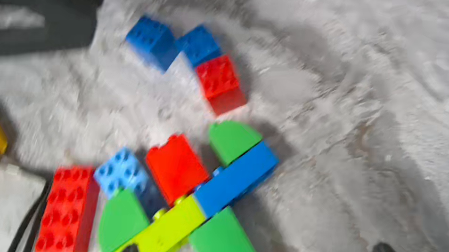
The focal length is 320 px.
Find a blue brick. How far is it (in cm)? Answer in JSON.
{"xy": [150, 37], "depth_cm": 29.3}
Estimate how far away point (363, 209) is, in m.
0.25
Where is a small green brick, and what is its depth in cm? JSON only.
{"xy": [219, 240], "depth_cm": 21.1}
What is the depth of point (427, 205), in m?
0.24
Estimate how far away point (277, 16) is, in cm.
33.6
